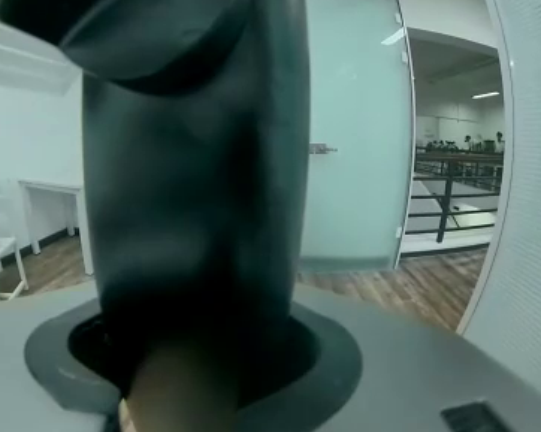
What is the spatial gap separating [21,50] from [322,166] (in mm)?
2828

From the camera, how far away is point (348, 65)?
62.02 inches

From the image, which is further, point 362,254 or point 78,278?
point 362,254

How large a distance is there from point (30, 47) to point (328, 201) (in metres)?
3.011

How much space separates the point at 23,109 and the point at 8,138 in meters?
0.323

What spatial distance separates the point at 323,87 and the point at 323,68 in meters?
0.156

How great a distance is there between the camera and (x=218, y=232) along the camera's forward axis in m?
0.064

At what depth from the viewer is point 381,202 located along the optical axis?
1936 millimetres

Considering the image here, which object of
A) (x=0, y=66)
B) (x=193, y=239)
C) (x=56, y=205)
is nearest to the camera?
(x=193, y=239)

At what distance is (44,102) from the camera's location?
124.1cm

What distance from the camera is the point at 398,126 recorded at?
5.712 ft

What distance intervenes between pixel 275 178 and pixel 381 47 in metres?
2.172

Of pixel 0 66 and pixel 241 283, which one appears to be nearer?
pixel 241 283

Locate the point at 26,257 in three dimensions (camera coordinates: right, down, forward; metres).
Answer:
(-2.175, 0.563, 1.352)

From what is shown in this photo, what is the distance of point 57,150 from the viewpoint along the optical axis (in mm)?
1563

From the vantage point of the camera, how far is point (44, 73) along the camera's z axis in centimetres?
113.5

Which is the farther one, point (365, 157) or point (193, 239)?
point (365, 157)

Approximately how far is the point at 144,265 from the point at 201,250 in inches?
0.69

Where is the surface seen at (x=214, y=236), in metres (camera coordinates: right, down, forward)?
(-0.015, 0.006, 0.064)

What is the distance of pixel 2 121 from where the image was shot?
85.1 cm

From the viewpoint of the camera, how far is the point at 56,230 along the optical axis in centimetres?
176.1

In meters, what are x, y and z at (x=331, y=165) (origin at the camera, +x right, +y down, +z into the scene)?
(0.487, -0.384, 1.822)

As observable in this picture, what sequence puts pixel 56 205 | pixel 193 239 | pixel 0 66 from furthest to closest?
pixel 56 205, pixel 0 66, pixel 193 239
